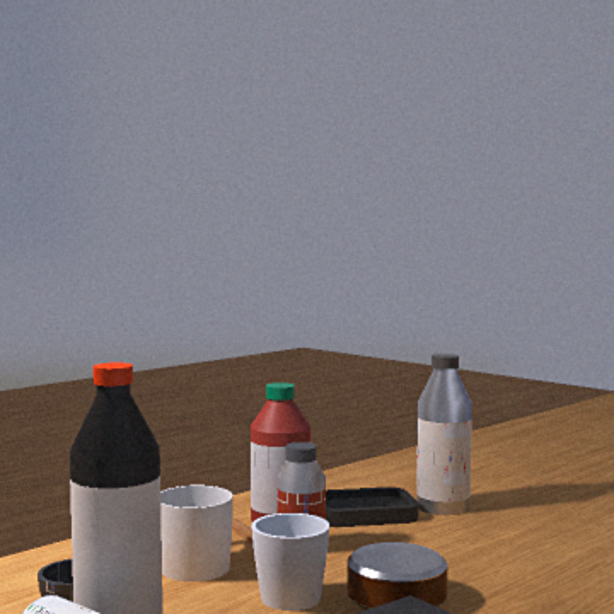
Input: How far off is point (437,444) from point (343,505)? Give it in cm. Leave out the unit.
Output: 12
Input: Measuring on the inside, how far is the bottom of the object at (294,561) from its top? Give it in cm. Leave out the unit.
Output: 6
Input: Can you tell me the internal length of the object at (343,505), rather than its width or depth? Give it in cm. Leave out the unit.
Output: 9
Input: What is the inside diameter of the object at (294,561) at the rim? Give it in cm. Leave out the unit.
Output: 6
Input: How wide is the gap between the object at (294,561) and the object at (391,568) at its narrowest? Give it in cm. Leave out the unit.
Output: 2
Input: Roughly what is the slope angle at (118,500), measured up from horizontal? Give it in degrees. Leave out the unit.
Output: 90
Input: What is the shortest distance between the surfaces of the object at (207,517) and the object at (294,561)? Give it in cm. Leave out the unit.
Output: 5
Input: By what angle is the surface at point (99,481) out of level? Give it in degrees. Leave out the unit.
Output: 90
